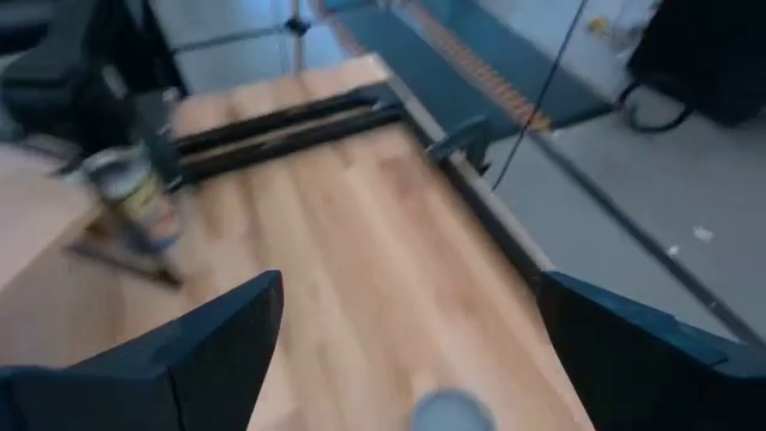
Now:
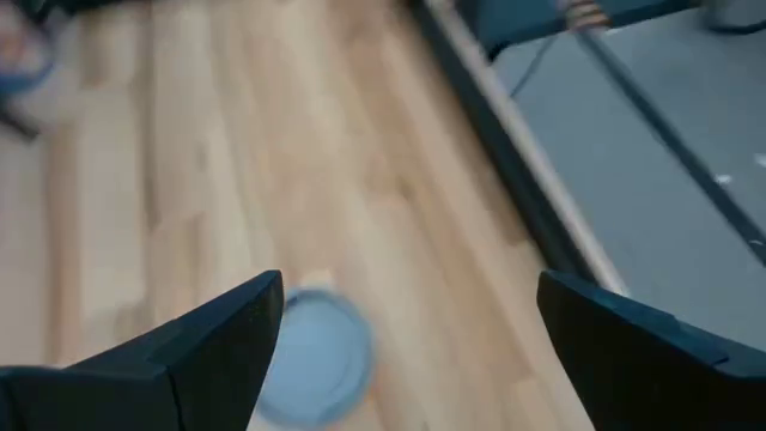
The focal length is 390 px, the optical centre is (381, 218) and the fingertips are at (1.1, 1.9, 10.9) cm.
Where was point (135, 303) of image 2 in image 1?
[290, 417]
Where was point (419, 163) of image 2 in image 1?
[474, 284]
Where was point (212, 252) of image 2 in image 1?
[340, 370]
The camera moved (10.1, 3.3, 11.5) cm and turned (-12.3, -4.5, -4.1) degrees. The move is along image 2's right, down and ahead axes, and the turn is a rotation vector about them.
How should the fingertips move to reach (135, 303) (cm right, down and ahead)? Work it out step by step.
Match in image 1: (290, 417)
Lens distortion: small
With the camera's turn undone = (290, 417) rotated by (12.3, 4.5, 4.1) degrees = (318, 313)
Disparity in x = 318 − 135 = 183 px
Pixels from centre = 318 − 381 = -63 px
Depth = (focal length × move right − pixels from centre × move ahead) / disparity = (390 × 10.1 − (-63) × 11.5) / 183 = (3939 − (-724.5)) / 183 = 4663.5 / 183 = 25.5 cm
Right of the camera = (x − centre x) × depth / focal length = (135 − 381) × 25.5 / 390 = -16.1 cm
Down from the camera = (y − centre y) × depth / focal length = (303 − 218) × 25.5 / 390 = 5.6 cm
From the fingertips = (right, down, depth) − fingertips = (-16.1, 5.6, 25.5) − (1.1, 1.9, 10.9) = (-17.2, 3.7, 14.6) cm
Between the fingers? no
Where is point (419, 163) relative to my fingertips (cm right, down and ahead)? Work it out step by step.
Match in image 1: (474, 284)
Lens distortion: small
With the camera's turn undone = (474, 284) rotated by (12.3, 4.5, 4.1) degrees = (503, 208)
Disparity in x = 503 − 419 = 84 px
Pixels from centre = 503 − 381 = 122 px
Depth = (focal length × move right − pixels from centre × move ahead) / disparity = (390 × 10.1 − 122 × 11.5) / 84 = (3939 − 1403) / 84 = 2536 / 84 = 30.2 cm
Right of the camera = (x − centre x) × depth / focal length = (419 − 381) × 30.2 / 390 = 2.9 cm
Down from the camera = (y − centre y) × depth / focal length = (163 − 218) × 30.2 / 390 = -4.3 cm
From the fingertips = (right, down, depth) − fingertips = (2.9, -4.3, 30.2) − (1.1, 1.9, 10.9) = (1.8, -6.2, 19.3) cm
Between the fingers? no
